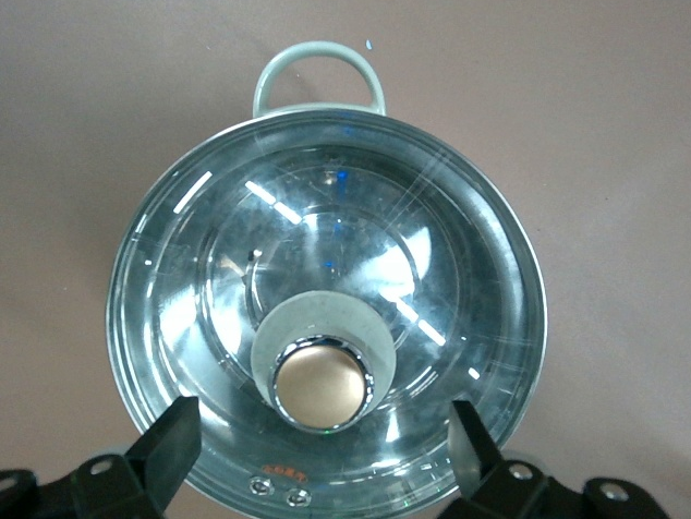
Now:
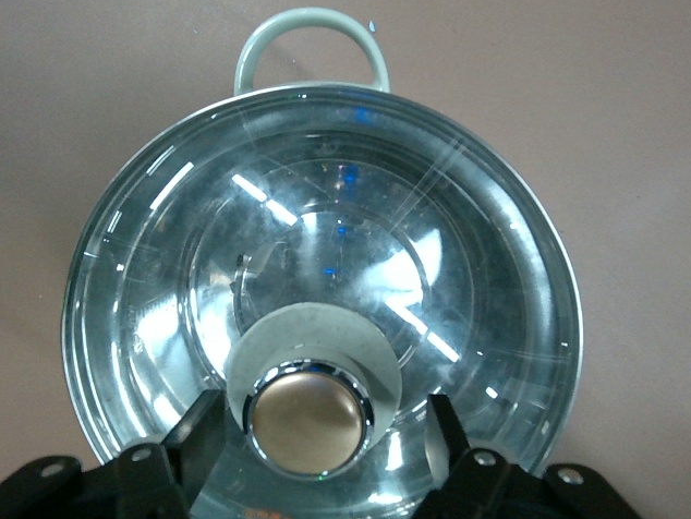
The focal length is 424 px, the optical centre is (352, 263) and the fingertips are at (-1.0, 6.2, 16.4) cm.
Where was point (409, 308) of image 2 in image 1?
[402, 298]
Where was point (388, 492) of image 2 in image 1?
[386, 457]
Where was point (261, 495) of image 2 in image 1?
[276, 456]
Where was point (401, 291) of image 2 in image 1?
[395, 284]
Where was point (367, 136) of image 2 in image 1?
[366, 150]
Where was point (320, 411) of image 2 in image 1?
[331, 377]
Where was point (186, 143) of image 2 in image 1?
[212, 156]
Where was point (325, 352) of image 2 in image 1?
[334, 330]
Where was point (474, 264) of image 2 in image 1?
[458, 258]
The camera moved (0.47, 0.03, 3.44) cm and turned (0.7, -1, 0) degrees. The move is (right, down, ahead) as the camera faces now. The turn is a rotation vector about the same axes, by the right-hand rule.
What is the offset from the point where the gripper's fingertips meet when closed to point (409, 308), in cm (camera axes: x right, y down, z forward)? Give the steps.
Same point in image 1: (402, 298)
Lens distortion: small
Corrected for the turn = (402, 298) rotated by (-0.7, 1, 0) degrees = (410, 303)
Disparity in y = 303 - 308 = -5 px, too small to triangulate
Estimated depth ≈ 29.3 cm
Right of the camera = (x - centre x) × depth / focal length = (409 - 352) × 29.3 / 424 = 3.9 cm
Down from the camera = (y - centre y) × depth / focal length = (308 - 263) × 29.3 / 424 = 3.1 cm
Offset = (right, down, depth) - fingertips = (3.9, 3.1, 29.3) - (-1.0, 6.2, 16.4) = (4.9, -3.1, 12.9) cm
Between the fingers? no
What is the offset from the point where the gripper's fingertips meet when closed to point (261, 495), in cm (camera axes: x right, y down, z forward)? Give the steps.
Same point in image 1: (276, 456)
Lens distortion: small
Corrected for the turn = (276, 456) rotated by (-0.7, 1, 0) degrees = (283, 462)
Disparity in y = 462 - 495 = -33 px
Pixels from centre = 462 - 263 = 199 px
Depth = (focal length × move down - pixels from centre × move ahead) / disparity = (424 × 0.03 - 199 × 3.44) / (-33) = (12.72 - 684.56) / (-33) = -671.84 / (-33) = 20.4 cm
Right of the camera = (x - centre x) × depth / focal length = (261 - 352) × 20.4 / 424 = -4.4 cm
Down from the camera = (y - centre y) × depth / focal length = (495 - 263) × 20.4 / 424 = 11.2 cm
Offset = (right, down, depth) - fingertips = (-4.4, 11.2, 20.4) - (-1.0, 6.2, 16.4) = (-3.4, 5.0, 4.0) cm
Between the fingers? no
